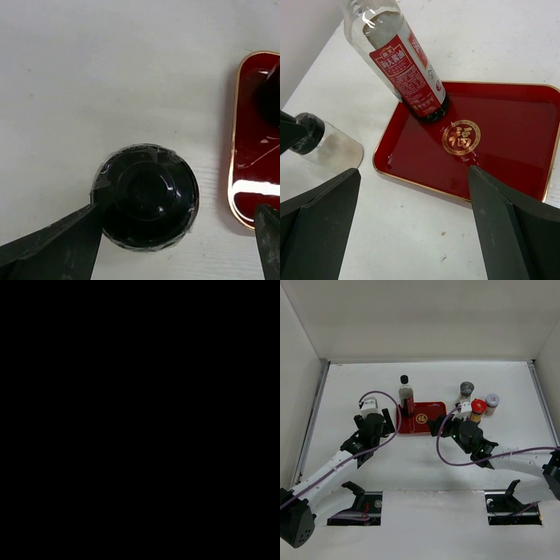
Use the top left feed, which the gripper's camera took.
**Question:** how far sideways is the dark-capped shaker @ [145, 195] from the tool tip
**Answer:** 1.4 cm left or so.

